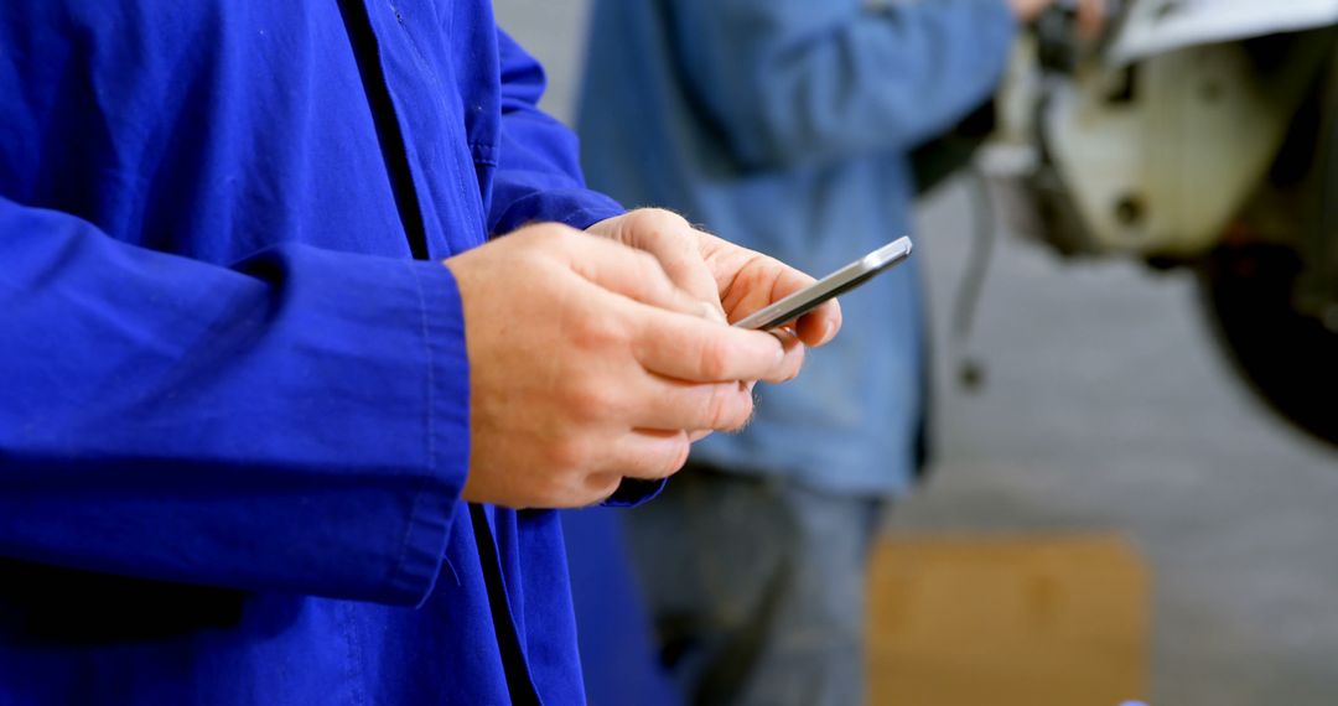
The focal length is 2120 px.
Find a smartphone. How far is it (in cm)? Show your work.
Position in the image: (829, 286)
Endpoints: (741, 328), (909, 245)
Span in pixels = √((909 - 741)² + (328 - 245)²) = 187 px
Actual span ≈ 8.0 cm
Distance from the camera = focal length · actual span / span in pixels = 2120 · 8.0 / 187 = 90.7 cm
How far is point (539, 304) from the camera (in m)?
0.841
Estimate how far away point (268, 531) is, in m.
0.829
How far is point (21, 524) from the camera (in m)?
0.807
